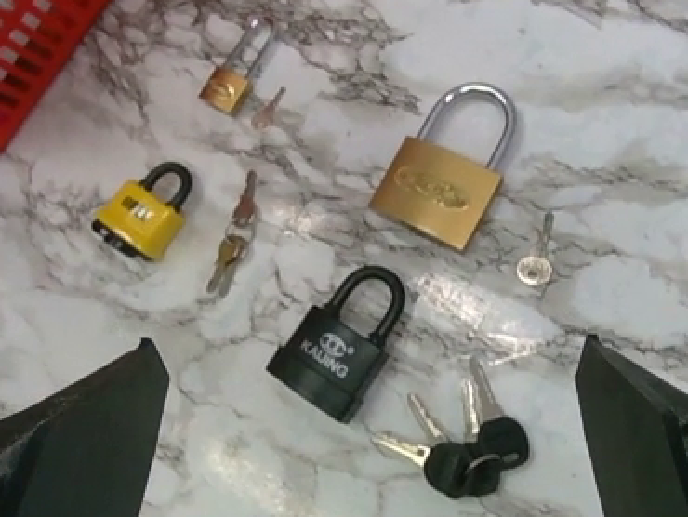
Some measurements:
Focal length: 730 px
[request] At what distance from the camera does pixel (389, 144) appear? Measure in mm. Reply in plain English.
[reply] The distance from the camera to pixel (389, 144) is 463 mm.
[request] Could you tell me how far apart pixel (586, 211) and pixel (621, 185) really are? Measure in mm. Reply in plain English.
[reply] The Euclidean distance from pixel (586, 211) to pixel (621, 185) measures 25 mm.
[request] Next, the distance between pixel (460, 192) and pixel (519, 175). Measure in mm. Reply in plain English.
[reply] The distance from pixel (460, 192) to pixel (519, 175) is 39 mm.
[request] What depth would a depth sensor at the camera report for pixel (621, 185)? Measure in mm. Reply in plain English.
[reply] The camera is separated from pixel (621, 185) by 406 mm.
[request] Pixel (482, 238) — depth? Measure in mm. Reply in plain English.
[reply] From the lens, pixel (482, 238) is about 426 mm away.
[request] how far away is pixel (519, 175) from the camera in this shot
Measure in mm. Reply in plain English.
[reply] The estimated depth of pixel (519, 175) from the camera is 428 mm.
